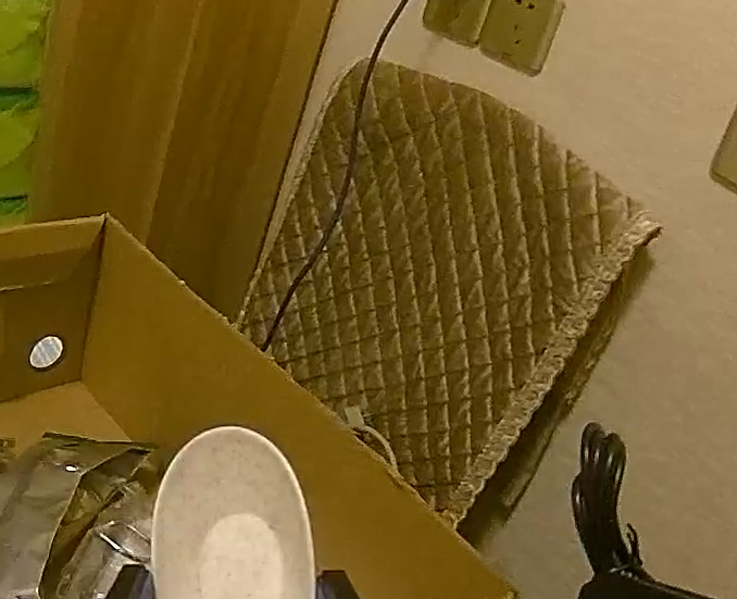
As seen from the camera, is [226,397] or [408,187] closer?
[226,397]

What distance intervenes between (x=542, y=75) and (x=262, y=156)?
1.310 ft

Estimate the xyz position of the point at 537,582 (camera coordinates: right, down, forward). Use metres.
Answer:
(0.206, 0.323, 0.897)

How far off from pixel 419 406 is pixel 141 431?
0.428m

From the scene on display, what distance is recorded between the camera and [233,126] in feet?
3.242

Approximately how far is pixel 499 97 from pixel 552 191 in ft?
0.502

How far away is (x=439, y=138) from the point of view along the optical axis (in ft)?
2.821

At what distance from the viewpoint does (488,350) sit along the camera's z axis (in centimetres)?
81.2

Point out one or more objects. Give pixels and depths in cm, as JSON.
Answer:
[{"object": "open cardboard box", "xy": [157, 348], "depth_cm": 46.4}, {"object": "white speckled spoon", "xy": [230, 566], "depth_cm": 15.2}]

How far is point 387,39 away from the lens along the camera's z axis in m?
0.954

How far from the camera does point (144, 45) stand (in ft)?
2.725

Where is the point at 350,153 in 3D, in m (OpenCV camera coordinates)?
(-0.018, -0.166, 0.914)

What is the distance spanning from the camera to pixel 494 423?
0.804 m

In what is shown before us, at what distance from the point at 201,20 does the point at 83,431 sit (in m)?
0.549

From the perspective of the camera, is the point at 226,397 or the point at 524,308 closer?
the point at 226,397

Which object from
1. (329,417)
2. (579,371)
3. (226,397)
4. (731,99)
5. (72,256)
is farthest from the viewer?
(579,371)

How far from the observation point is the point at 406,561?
0.351 m

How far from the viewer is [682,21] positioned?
0.714 meters
